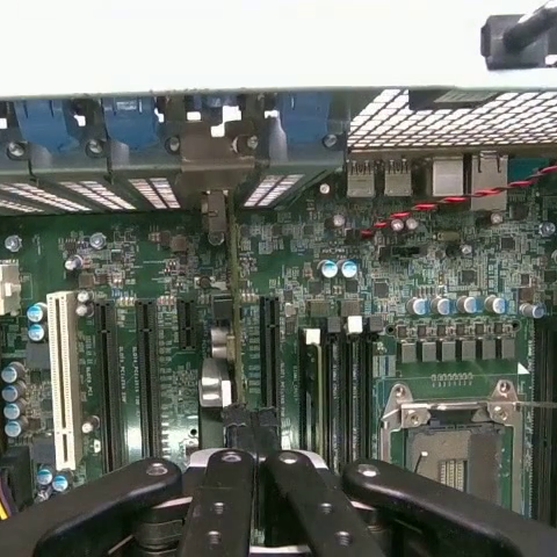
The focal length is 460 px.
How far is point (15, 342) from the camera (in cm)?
22.9
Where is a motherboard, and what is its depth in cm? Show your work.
Position in the image: (386, 345)
Endpoints: (4, 359), (539, 340)
Span in the image = √((539 - 4)² + (359 - 340)²) = 535 px
Actual span ≈ 27.7 cm
Depth = focal length · actual span / span in the image = 460 · 27.7 / 535 = 23.8 cm
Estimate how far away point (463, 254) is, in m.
0.22
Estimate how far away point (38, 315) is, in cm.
22.1
